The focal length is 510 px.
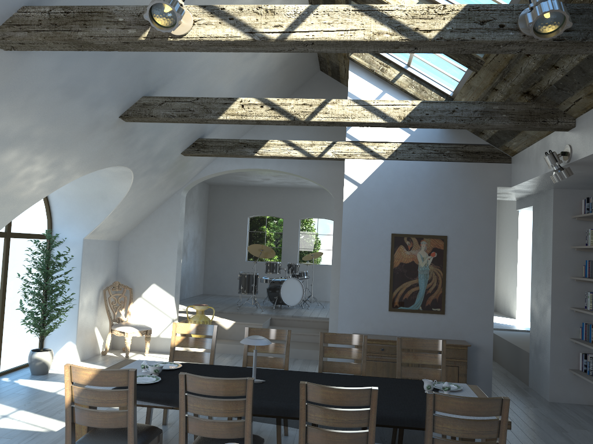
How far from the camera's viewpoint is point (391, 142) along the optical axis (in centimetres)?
708

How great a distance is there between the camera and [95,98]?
15.9ft

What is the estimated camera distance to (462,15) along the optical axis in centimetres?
310

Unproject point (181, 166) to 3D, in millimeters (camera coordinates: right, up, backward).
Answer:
(-1748, 841, -7810)

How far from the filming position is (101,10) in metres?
3.35

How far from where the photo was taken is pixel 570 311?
6.66m

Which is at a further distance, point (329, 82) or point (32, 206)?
point (329, 82)

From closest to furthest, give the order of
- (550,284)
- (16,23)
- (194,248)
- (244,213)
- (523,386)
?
(16,23) → (550,284) → (523,386) → (194,248) → (244,213)

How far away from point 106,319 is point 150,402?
17.0 feet

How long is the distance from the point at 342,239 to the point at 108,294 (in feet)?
13.2

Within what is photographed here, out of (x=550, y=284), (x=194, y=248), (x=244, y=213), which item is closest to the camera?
(x=550, y=284)

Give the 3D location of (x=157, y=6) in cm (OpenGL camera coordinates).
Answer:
(-81, 126, -299)

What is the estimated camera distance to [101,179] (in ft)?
23.1

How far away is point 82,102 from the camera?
15.6 feet

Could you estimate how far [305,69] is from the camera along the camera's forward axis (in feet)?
26.2

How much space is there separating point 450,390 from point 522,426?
2.18 m

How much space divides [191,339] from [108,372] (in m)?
2.03

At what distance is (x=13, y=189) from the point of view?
5.16 metres

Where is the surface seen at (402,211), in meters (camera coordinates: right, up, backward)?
(1.43, 0.15, -6.96)

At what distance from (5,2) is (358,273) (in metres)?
5.03

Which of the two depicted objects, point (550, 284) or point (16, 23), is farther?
point (550, 284)

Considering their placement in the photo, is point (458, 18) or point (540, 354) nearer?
point (458, 18)

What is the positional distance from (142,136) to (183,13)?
3328 mm
